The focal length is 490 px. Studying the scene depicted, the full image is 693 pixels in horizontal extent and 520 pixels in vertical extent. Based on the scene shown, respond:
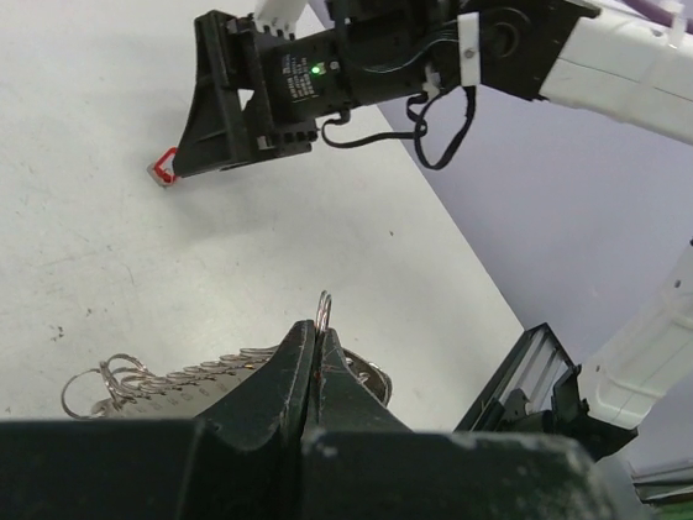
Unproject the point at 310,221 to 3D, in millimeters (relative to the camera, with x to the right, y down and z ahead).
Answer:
(-41, -43, 555)

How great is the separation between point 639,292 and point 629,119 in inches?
20.94

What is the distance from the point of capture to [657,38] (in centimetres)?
28.5

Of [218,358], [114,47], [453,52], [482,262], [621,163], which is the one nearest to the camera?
[453,52]

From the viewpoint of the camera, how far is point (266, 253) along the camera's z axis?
48.2 centimetres

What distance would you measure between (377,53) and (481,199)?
22.40 inches

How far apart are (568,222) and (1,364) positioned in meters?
0.76

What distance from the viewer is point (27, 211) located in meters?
0.34

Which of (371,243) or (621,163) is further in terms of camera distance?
(621,163)

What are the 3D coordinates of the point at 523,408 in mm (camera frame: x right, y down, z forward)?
(236, 199, 647)

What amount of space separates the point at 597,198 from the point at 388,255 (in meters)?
0.36

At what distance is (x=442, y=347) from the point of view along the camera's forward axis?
610 mm

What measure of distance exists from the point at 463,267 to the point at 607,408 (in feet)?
1.01

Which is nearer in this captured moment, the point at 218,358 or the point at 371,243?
the point at 218,358

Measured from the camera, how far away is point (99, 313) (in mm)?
338

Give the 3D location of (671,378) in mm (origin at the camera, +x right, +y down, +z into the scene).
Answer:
(307, 112, 459)

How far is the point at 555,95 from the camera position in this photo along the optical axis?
0.31 metres

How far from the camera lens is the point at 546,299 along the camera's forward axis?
0.83 m

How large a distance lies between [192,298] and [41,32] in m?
0.28

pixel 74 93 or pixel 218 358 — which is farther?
pixel 74 93

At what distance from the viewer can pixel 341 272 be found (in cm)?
54.9

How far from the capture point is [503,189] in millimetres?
815

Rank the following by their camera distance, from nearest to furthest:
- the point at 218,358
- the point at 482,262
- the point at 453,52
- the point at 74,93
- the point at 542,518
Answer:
the point at 542,518 < the point at 453,52 < the point at 218,358 < the point at 74,93 < the point at 482,262
